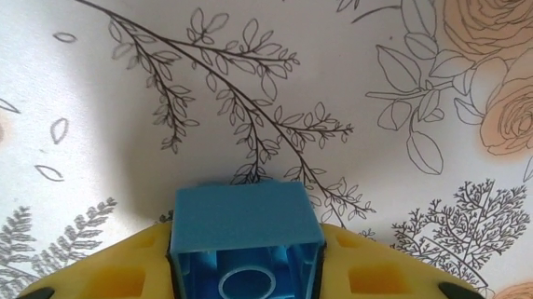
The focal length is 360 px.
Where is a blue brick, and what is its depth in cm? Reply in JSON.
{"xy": [248, 241], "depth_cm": 7.3}
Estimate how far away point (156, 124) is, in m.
0.086
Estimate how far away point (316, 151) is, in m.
0.098
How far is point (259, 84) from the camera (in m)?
0.086
